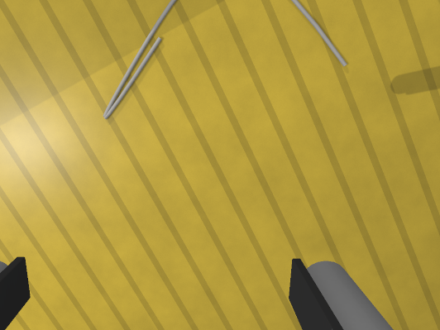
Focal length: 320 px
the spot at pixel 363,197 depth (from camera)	35 centimeters.
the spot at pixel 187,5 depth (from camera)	30 centimeters.
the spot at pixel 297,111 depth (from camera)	33 centimeters.
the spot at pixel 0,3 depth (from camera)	29 centimeters.
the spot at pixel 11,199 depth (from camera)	34 centimeters.
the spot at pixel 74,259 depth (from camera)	36 centimeters.
